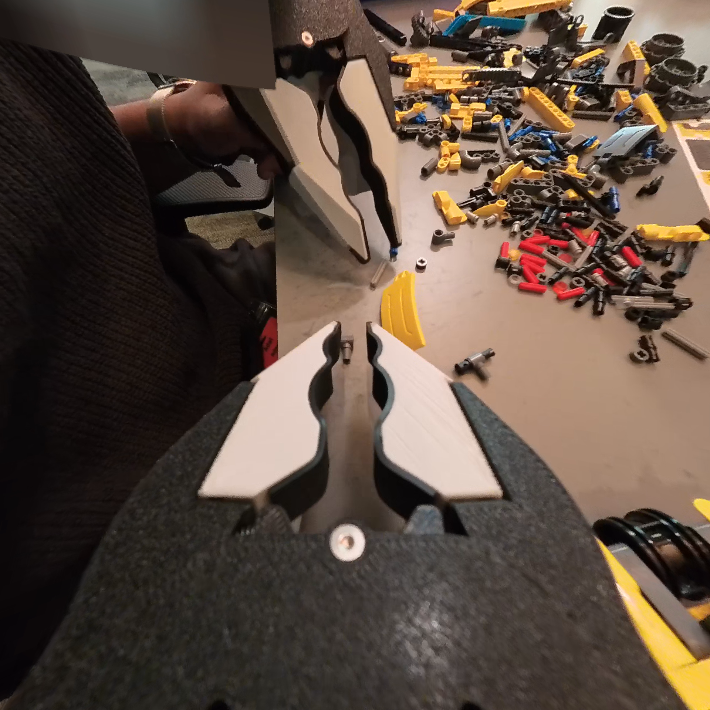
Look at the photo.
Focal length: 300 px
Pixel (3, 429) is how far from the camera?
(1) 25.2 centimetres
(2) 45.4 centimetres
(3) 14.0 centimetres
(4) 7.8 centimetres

(3)

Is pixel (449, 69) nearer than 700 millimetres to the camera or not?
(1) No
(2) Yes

(2)

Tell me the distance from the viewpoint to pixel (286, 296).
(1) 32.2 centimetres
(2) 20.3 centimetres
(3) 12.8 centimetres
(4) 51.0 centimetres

(2)

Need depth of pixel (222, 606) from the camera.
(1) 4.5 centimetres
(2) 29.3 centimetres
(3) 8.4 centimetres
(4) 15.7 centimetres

(1)

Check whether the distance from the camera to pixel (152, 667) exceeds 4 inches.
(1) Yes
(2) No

(2)

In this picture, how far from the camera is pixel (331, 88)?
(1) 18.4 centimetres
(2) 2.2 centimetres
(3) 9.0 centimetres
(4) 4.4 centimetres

(1)

